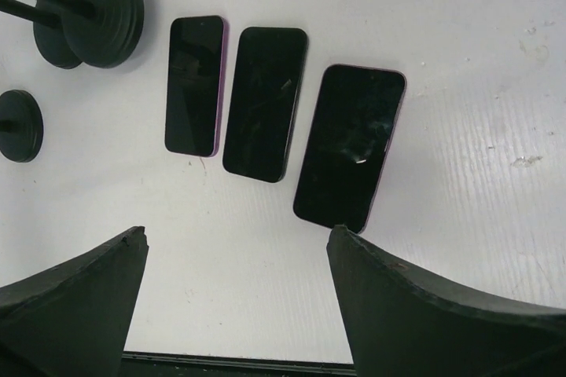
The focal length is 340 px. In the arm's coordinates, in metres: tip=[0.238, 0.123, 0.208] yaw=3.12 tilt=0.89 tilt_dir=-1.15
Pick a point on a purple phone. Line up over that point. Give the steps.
Purple phone: pixel (198, 31)
Going straight down, the gripper lands at: (336, 192)
Gap right in the picture ≈ -0.148 m
Gap up in the picture ≈ 0.166 m
Picture right, in the arm's axes = (cos(yaw), sin(yaw)) = (cos(3.12), sin(3.12)) = (-1.000, 0.022)
Picture up, in the arm's axes = (-sin(yaw), cos(yaw)) = (-0.022, -1.000)
Move = gap right × picture right + gap up × picture up = -0.148 × (-1.000, 0.022) + 0.166 × (-0.022, -1.000) = (0.144, -0.169) m
Goal = tip + move = (0.238, 0.123) + (0.144, -0.169) = (0.382, -0.046) m
Length of the move = √(0.144² + (-0.169)²) = 0.222 m
Lined up before moving (within 0.02 m)? 0.222 ≥ 0.02, so no
